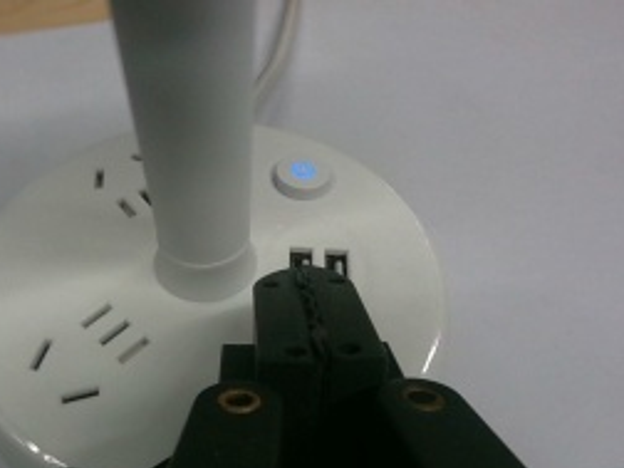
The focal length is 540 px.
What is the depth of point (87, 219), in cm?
13.9
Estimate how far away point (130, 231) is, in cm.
13.7
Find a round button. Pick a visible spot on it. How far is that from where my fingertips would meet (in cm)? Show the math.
Where the fingertips would meet: pixel (293, 333), depth ≈ 11.4 cm
Round button: pixel (300, 174), depth ≈ 14.7 cm
Ahead = object depth - fingertip depth = 14.7 - 11.4 = 3.3 cm
Right of the fingertips ≈ 0.5 cm
Down from the fingertips ≈ -4.1 cm
Straight-line distance = sqrt(ahead^2 + right^2 + down^2) = sqrt(3.3^2 + 0.5^2 + (-4.1)^2) = 5.3 cm
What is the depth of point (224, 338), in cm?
11.8
